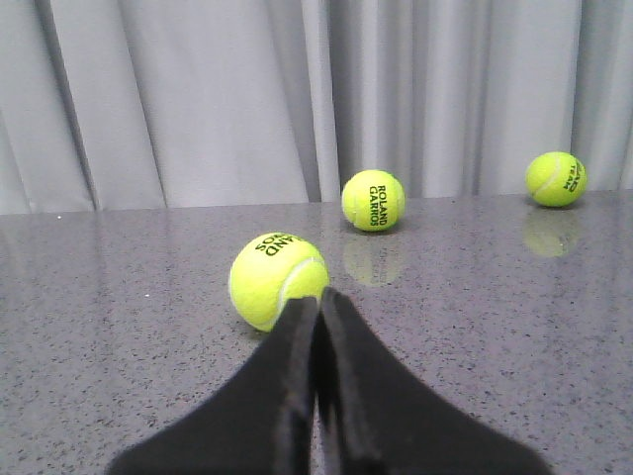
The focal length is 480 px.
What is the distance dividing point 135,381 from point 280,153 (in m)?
0.40

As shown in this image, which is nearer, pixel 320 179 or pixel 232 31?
pixel 232 31

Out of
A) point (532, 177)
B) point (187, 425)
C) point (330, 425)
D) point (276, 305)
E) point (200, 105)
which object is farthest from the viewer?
point (200, 105)

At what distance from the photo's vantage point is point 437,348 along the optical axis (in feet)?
1.00

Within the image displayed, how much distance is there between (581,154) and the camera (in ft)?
2.15

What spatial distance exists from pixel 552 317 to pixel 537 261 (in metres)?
0.10

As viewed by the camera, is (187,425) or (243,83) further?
(243,83)

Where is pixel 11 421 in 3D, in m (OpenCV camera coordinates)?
(-0.164, 0.110, 0.261)

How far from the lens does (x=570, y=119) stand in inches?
24.84

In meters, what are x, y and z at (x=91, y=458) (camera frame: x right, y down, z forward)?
(-0.108, 0.116, 0.233)

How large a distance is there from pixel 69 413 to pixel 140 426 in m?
0.04

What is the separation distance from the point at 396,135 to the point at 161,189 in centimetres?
32.8

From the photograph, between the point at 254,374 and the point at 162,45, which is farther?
the point at 162,45

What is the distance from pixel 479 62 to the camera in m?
0.63

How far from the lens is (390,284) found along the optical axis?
0.40m

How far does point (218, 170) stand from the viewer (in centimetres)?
65.2

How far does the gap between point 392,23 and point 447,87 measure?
4.17 inches

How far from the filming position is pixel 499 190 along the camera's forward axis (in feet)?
2.21

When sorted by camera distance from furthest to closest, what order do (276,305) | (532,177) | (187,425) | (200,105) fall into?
(200,105) → (532,177) → (276,305) → (187,425)

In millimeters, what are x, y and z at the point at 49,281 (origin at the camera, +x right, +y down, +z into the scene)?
(-241, 59, 441)

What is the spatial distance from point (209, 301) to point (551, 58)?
0.51m

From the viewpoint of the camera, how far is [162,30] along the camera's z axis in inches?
23.64

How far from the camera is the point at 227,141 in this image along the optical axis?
25.16 inches
